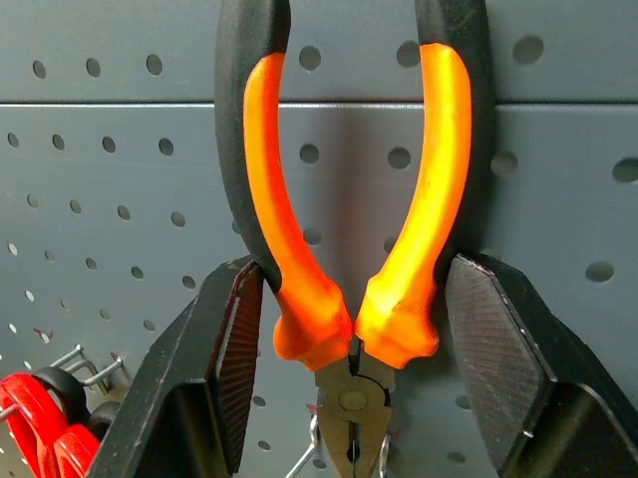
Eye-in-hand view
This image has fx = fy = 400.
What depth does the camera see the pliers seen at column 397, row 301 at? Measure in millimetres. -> 88 mm
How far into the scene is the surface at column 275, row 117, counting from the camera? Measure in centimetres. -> 7.7 cm
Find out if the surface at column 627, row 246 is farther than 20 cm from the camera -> nope
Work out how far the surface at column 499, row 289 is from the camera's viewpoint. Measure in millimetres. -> 73 mm
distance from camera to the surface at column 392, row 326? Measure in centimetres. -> 9.0 cm
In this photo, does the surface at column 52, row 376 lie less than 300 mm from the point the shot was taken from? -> yep
